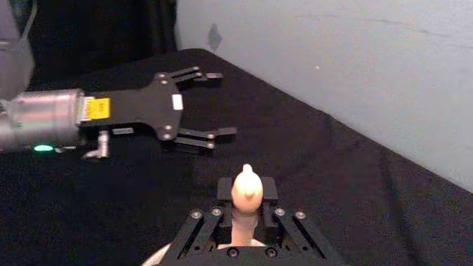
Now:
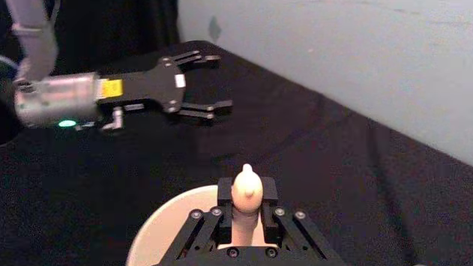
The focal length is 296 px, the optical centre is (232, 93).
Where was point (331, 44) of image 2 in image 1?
[342, 62]
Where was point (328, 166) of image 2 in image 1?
[339, 201]
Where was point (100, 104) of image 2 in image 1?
[82, 127]
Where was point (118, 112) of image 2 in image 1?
[104, 138]
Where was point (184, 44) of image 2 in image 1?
[181, 54]
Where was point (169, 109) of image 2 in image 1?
[163, 136]
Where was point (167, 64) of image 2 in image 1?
[163, 82]
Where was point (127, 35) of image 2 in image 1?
[121, 39]
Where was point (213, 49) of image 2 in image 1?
[213, 60]
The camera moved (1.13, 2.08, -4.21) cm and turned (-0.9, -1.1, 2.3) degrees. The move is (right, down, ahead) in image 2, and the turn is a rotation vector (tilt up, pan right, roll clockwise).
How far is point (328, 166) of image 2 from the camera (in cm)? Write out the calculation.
Same point in image 1: (339, 201)
Lens distortion: small
Without the rotation = (339, 201) rotated by (0.9, 1.1, -2.3) degrees = (349, 192)
Disparity in y = 192 − 166 = 26 px
Pixels from centre = 192 − 93 = 99 px
Depth = (focal length × move down − pixels from centre × move ahead) / disparity = (296 × 2.08 − 99 × (-4.21)) / 26 = (615.68 − (-416.79)) / 26 = 1032.47 / 26 = 39.7 cm
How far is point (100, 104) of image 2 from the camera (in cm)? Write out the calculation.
Same point in image 1: (82, 127)
Lens distortion: small
Without the rotation = (82, 127) rotated by (0.9, 1.1, -2.3) degrees = (91, 128)
Disparity in y = 128 − 104 = 24 px
Pixels from centre = 128 − 93 = 35 px
Depth = (focal length × move down − pixels from centre × move ahead) / disparity = (296 × 2.08 − 35 × (-4.21)) / 24 = (615.68 − (-147.35)) / 24 = 763.03 / 24 = 31.8 cm
